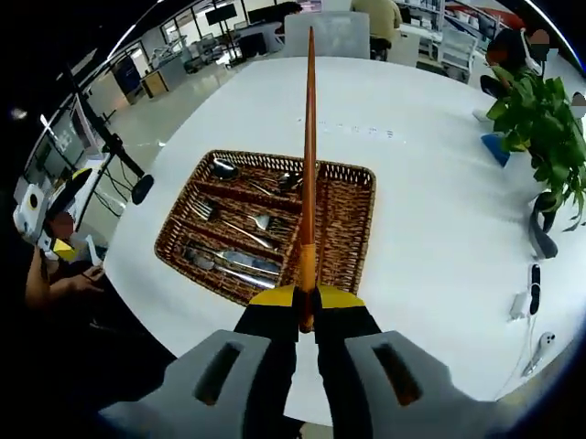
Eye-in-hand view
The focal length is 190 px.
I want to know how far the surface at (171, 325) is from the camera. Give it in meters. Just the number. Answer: 0.247
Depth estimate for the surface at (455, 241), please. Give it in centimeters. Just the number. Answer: 27.4
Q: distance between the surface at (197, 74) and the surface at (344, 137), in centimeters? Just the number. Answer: 522.2
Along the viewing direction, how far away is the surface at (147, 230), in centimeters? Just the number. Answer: 36.5
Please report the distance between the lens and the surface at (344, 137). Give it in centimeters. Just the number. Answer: 42.0
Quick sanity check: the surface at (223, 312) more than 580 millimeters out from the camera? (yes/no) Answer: no
